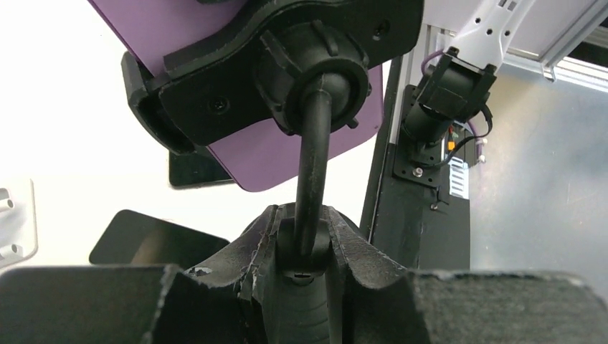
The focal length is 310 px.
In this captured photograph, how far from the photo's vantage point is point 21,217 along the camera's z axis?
0.348 metres

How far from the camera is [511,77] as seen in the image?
0.607 metres

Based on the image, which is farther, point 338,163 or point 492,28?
point 338,163

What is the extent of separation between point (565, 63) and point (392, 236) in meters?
0.588

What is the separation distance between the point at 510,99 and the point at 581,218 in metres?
0.238

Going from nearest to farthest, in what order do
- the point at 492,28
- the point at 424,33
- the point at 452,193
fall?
the point at 492,28 → the point at 452,193 → the point at 424,33

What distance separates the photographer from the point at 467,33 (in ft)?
1.165

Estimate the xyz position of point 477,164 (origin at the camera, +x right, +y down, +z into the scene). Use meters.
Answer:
(0.267, -0.017, 0.486)

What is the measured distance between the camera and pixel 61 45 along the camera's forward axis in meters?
0.497

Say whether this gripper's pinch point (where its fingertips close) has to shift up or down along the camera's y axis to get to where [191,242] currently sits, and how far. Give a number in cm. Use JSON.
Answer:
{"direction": "down", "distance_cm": 6.0}

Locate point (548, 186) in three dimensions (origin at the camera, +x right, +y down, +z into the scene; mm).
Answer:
(377, 18, 483)

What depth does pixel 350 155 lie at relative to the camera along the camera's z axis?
1.523 ft

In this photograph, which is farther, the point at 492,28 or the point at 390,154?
the point at 390,154

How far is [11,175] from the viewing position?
38.0 centimetres

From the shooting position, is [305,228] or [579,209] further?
[579,209]

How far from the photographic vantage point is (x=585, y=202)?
477mm

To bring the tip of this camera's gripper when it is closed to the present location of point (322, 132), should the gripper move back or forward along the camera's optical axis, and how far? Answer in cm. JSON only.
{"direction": "back", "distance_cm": 6.1}

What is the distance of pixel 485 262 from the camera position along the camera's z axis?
407 mm

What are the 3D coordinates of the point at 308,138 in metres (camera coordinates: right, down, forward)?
(0.000, -0.011, 0.089)

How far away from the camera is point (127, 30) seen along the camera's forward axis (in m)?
0.089

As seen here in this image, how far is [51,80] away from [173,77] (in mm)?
515

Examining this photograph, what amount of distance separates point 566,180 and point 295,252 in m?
0.575

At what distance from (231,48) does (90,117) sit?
450mm

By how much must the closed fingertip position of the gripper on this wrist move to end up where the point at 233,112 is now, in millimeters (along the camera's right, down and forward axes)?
(-24, -40, -43)

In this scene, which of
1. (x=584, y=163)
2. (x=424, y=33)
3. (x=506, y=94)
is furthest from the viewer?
(x=424, y=33)

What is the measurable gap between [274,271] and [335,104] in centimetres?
5.9

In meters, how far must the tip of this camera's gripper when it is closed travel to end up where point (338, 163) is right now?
0.312
